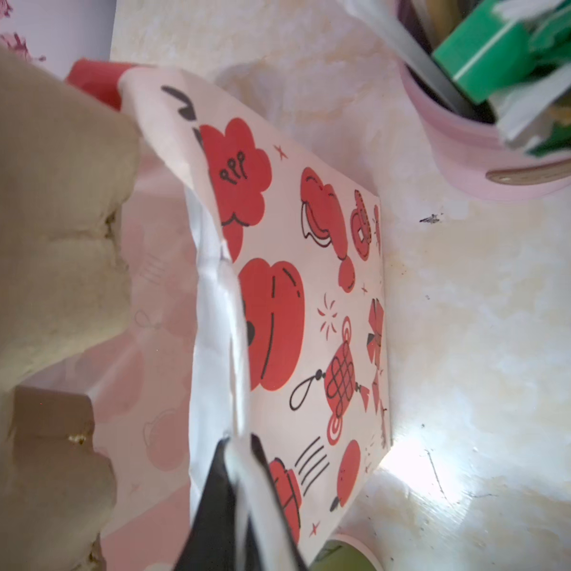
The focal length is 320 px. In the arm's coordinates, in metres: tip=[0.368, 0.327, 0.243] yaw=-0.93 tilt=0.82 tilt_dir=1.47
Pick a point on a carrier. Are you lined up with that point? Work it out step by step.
Carrier: pixel (7, 222)
Going straight down, the gripper lands at: (401, 344)
Error right in the picture ≈ -0.017 m
Error up in the picture ≈ 0.059 m
Picture right, in the arm's axes = (cos(yaw), sin(yaw)) = (cos(-0.93), sin(-0.93)) = (0.598, -0.802)
Picture up, in the arm's axes = (-sin(yaw), cos(yaw)) = (0.802, 0.598)
Move = error right · picture right + error up · picture up = -0.017 · (0.598, -0.802) + 0.059 · (0.802, 0.598) = (0.037, 0.049) m
Target = tip + move = (0.368, 0.327) + (0.037, 0.049) = (0.405, 0.376) m
Length of the move = √(0.037² + 0.049²) = 0.061 m
Lined up (within 0.02 m)? 0.061 ≥ 0.02, so no
